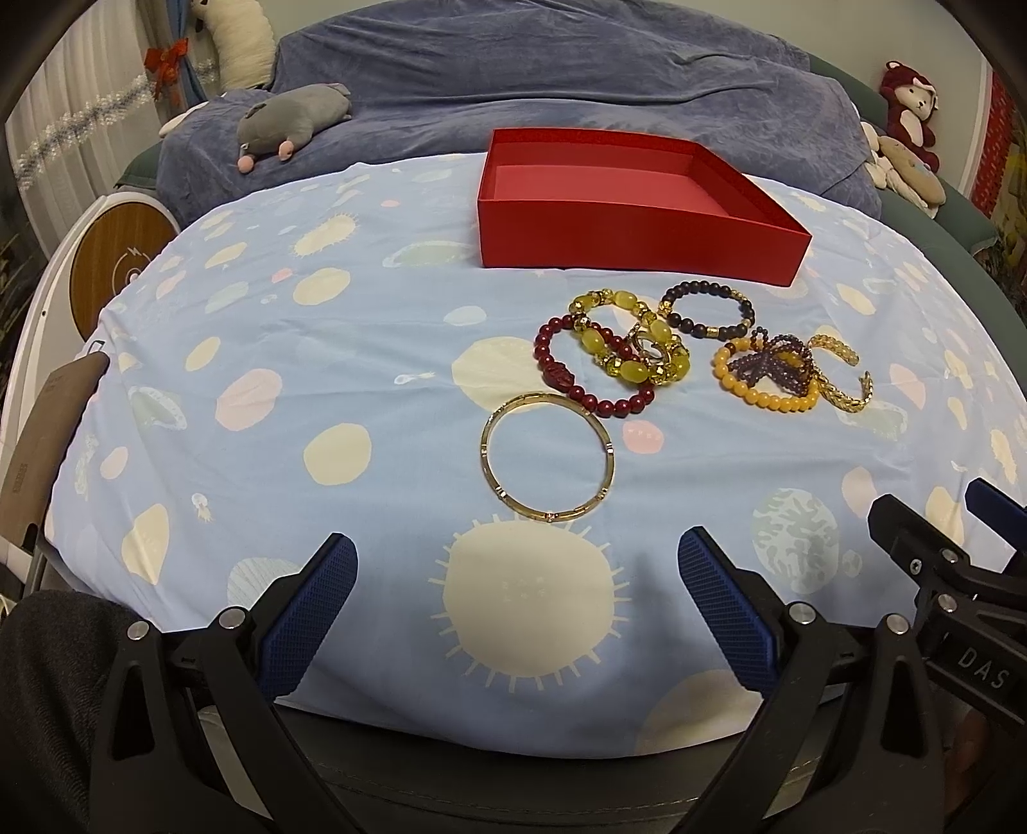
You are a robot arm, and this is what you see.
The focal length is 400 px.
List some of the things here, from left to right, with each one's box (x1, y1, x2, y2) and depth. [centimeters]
gray plush toy: [237, 83, 351, 174], 69.6 cm
red box: [478, 128, 811, 286], 32.2 cm
dark red bead bracelet: [533, 314, 655, 418], 18.4 cm
black bead bracelet: [658, 280, 755, 341], 20.8 cm
gold bangle: [807, 334, 873, 413], 17.2 cm

